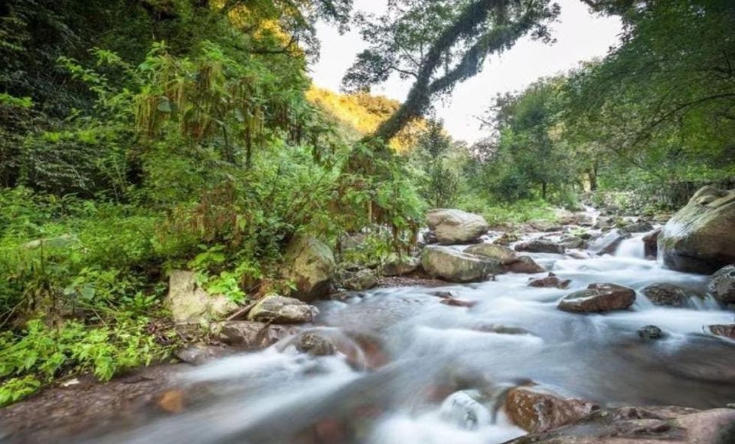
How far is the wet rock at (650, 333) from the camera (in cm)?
405.9
